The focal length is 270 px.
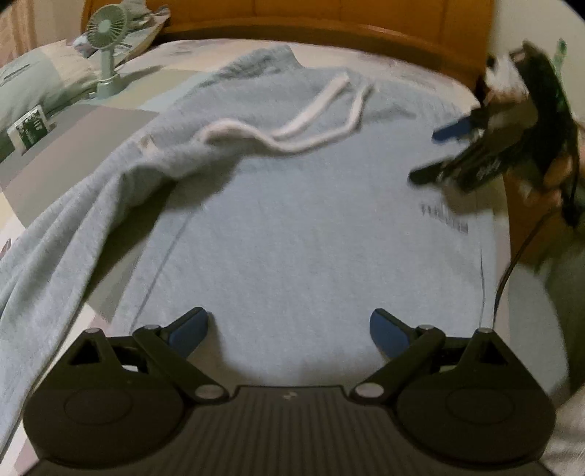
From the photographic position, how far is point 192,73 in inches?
16.84

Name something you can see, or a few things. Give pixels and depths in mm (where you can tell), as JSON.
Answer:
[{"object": "white drawstring", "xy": [292, 132], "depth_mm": 259}, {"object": "small box", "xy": [31, 128]}, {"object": "small green fan", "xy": [109, 55], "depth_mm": 354}]

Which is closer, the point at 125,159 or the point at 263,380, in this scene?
the point at 263,380

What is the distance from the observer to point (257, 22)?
1.871 feet

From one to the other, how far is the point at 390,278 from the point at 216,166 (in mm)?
170

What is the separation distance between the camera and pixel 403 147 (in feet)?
0.866

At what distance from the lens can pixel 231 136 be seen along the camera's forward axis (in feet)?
0.741

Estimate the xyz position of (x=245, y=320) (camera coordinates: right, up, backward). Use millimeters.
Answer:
(-27, -42, -156)

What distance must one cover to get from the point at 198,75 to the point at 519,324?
0.584 m

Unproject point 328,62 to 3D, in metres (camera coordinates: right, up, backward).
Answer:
(0.077, 0.377, -0.457)

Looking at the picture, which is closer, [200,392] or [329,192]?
[200,392]

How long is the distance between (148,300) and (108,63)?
0.535m

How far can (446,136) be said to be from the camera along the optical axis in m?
0.265

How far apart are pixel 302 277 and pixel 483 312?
13.4cm

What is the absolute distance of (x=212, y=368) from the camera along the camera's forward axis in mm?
138

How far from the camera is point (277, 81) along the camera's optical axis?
0.320 m

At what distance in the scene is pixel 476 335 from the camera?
8.1cm

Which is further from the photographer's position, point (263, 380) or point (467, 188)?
point (467, 188)
